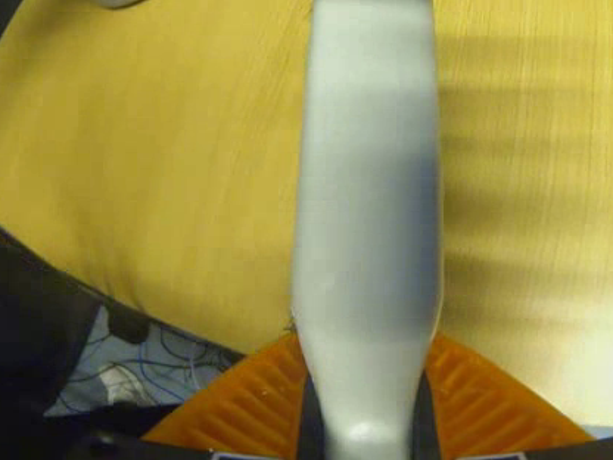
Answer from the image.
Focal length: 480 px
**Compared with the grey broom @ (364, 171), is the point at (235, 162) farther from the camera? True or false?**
True

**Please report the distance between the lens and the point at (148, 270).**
36.1 centimeters

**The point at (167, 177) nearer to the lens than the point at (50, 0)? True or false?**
True

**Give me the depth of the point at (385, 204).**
9.4 centimeters

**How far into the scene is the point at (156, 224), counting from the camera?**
36.4 centimeters

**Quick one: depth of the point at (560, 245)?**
23.9 centimeters

